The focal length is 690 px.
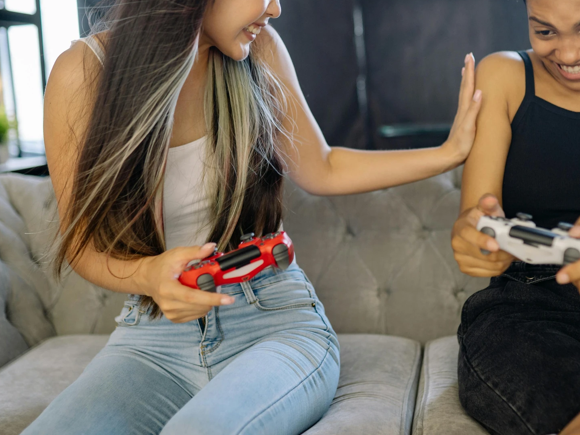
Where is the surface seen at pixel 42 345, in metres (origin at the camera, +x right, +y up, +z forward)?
(-0.53, -0.27, 1.52)

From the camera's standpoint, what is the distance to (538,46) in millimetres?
1115

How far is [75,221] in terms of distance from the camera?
106 cm

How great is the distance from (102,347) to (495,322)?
83cm

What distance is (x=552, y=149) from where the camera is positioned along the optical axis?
114cm

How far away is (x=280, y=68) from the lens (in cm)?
126

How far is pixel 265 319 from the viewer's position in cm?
109

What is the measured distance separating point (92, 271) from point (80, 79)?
30 centimetres

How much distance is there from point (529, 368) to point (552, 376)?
35 mm

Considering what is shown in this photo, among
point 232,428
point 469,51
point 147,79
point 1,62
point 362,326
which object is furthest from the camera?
point 1,62

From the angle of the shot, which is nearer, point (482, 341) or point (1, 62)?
point (482, 341)

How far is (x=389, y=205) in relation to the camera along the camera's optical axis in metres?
1.57

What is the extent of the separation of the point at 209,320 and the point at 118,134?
313 mm

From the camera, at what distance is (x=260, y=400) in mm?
910

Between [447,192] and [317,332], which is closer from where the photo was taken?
[317,332]

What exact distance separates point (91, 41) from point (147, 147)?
8.1 inches

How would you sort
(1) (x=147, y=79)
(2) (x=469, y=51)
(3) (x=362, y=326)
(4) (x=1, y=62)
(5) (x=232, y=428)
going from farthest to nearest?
(4) (x=1, y=62) > (2) (x=469, y=51) > (3) (x=362, y=326) > (1) (x=147, y=79) > (5) (x=232, y=428)

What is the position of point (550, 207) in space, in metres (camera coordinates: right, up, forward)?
(0.44, 0.02, 1.15)

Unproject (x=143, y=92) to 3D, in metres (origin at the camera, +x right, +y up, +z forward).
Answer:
(-0.22, 0.18, 1.02)

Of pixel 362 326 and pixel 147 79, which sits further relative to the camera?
pixel 362 326

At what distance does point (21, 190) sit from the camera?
1.72 m

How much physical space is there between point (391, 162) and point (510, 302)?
0.33m

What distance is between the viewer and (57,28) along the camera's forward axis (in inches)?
126
